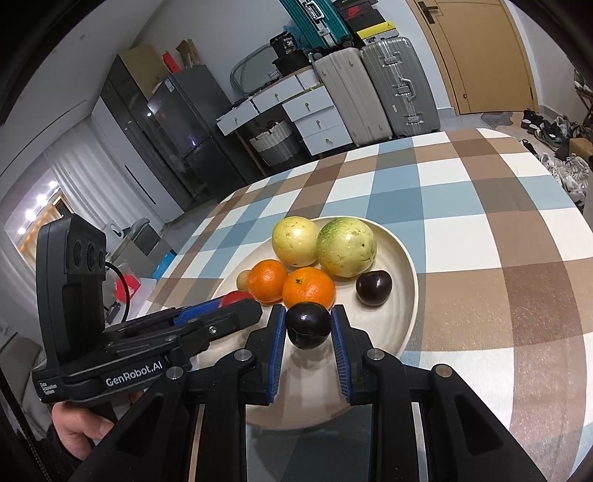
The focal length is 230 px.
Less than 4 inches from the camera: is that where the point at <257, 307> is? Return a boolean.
False
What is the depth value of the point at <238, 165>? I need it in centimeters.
I'd say 200.2 centimeters.
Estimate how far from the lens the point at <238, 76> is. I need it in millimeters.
It's about 1631 millimeters away.
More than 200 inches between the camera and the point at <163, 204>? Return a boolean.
False
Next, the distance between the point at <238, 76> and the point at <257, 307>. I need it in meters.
Around 2.416 meters, point to point.
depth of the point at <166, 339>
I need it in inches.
3.5 inches from the camera.
